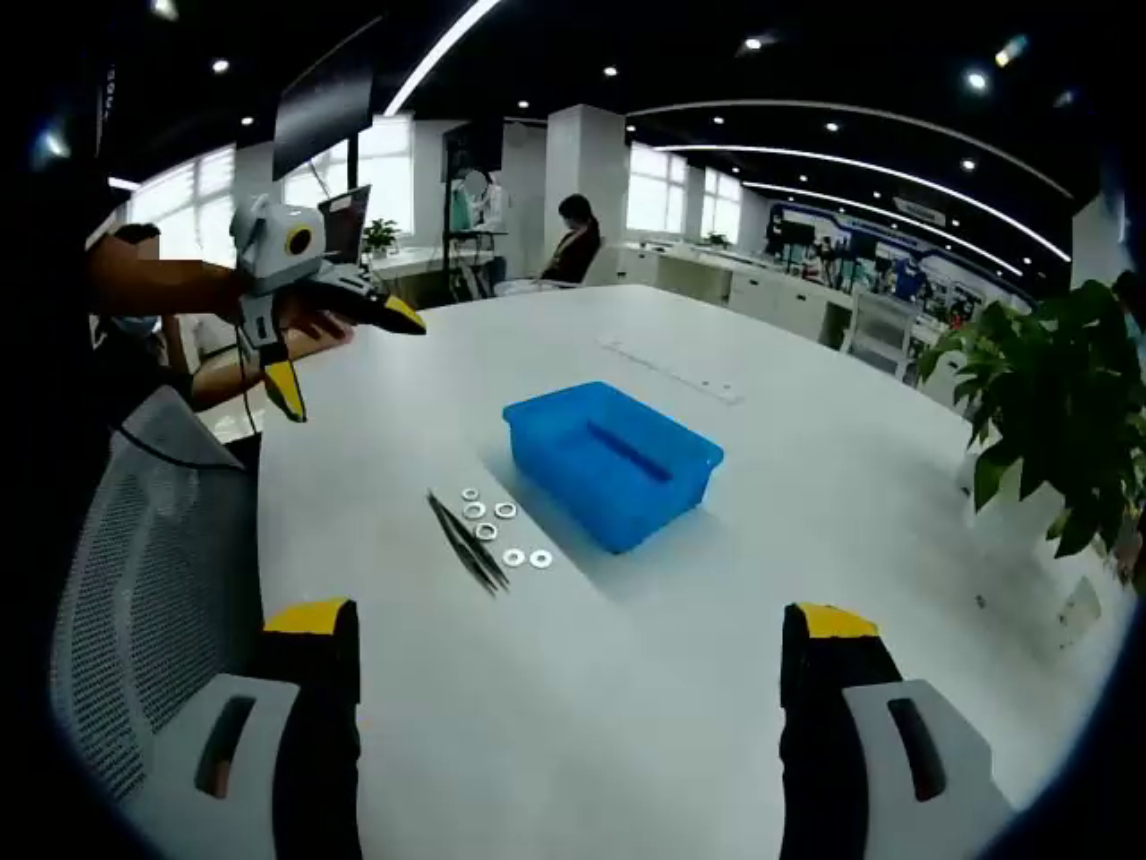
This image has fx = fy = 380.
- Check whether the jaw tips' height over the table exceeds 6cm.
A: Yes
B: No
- A: Yes
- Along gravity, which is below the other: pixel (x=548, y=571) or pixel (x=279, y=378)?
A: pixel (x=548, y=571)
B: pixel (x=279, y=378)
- A: pixel (x=548, y=571)
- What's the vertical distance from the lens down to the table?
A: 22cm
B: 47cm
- A: 22cm
